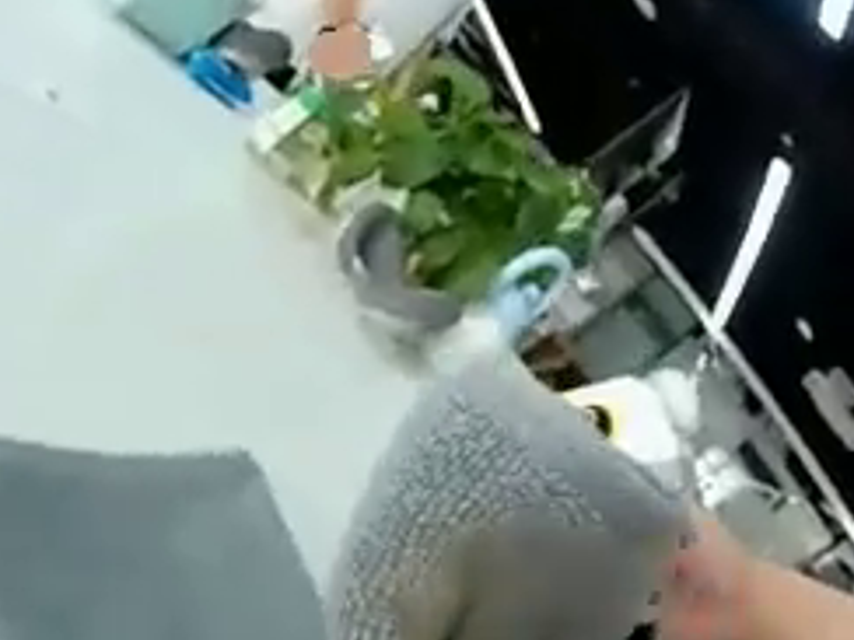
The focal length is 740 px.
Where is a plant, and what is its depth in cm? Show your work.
Position in the image: (474, 176)
Opposite edges: (331, 88), (536, 246)
Span in pixels = √((536 - 331)² + (246 - 88)²) = 259 px
True span ≈ 30.9 cm
Depth = focal length × true span / span in pixels = 740 × 30.9 / 259 = 88.3 cm
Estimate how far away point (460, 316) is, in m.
0.808
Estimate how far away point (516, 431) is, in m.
0.109
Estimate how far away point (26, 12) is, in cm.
48.6
